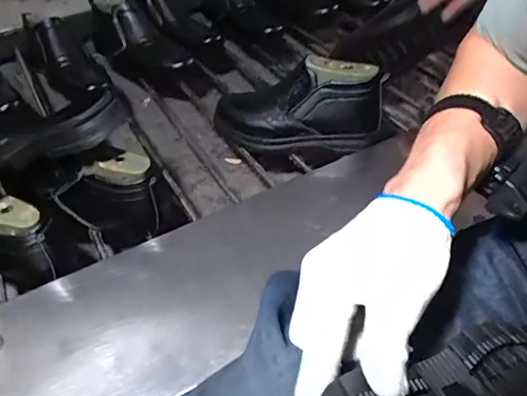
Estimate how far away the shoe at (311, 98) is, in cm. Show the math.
Edges: (216, 106), (381, 106)
Real span parallel to the image plane ~ 26.5 cm
Span in the image = 381 - 216 = 165 px
Focal length ~ 470 px
Distance = focal length * real span / span in the image = 470 * 26.5 / 165 = 75.5 cm
